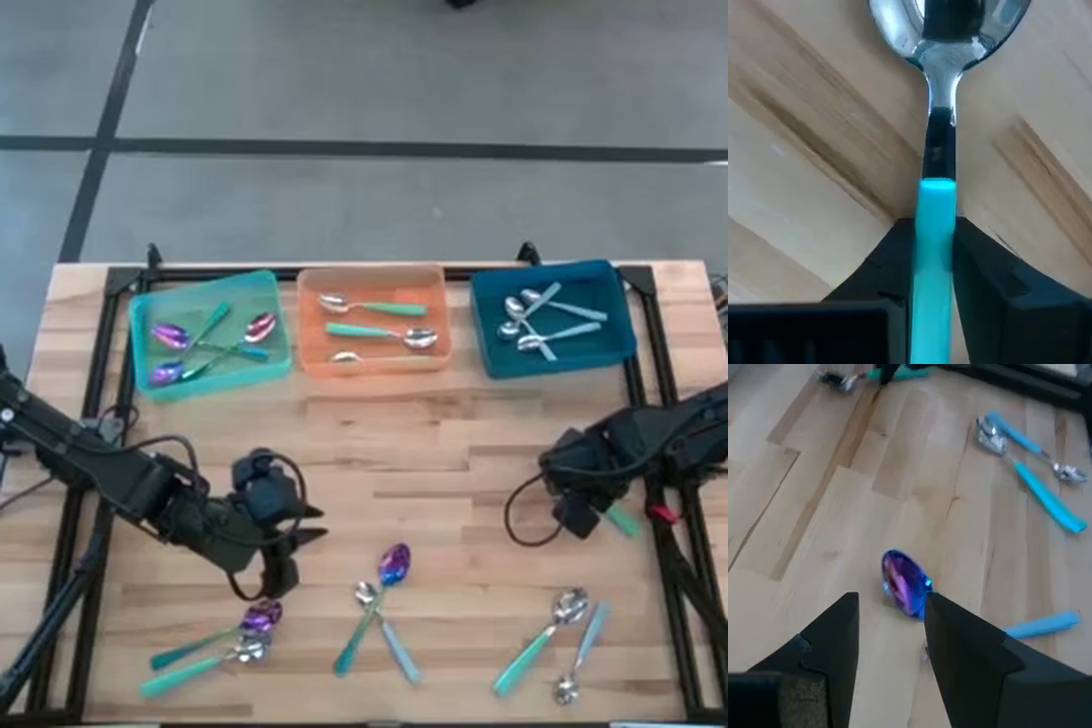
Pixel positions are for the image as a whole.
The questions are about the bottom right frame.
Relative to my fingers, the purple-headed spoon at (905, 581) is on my right.
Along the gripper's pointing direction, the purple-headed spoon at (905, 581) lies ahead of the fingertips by 0.154 metres.
